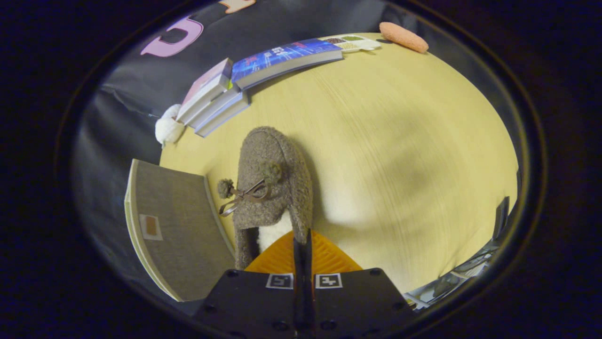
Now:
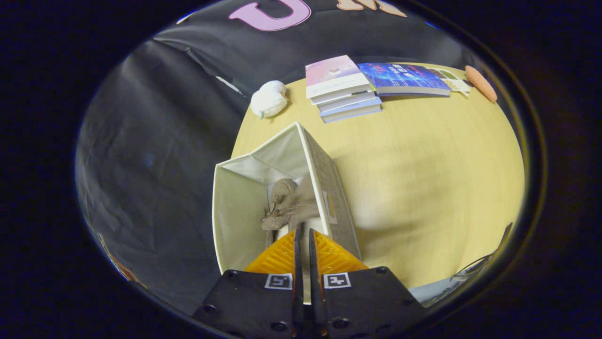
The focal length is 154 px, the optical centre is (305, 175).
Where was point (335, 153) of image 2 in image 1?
[205, 170]
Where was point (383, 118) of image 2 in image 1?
[251, 113]
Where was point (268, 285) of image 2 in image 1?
on the gripper
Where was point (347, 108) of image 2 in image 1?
[213, 117]
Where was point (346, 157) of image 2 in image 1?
[214, 171]
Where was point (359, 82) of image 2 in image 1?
[212, 86]
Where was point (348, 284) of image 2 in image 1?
on the gripper
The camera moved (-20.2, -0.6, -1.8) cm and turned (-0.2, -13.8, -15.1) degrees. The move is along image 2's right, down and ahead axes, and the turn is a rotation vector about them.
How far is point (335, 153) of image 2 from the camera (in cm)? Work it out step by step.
Same point in image 1: (205, 170)
Lens distortion: too large to triangulate
Estimated depth: about 35.6 cm
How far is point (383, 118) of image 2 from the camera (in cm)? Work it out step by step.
Same point in image 1: (251, 113)
Lens distortion: too large to triangulate
Estimated depth: about 33.4 cm
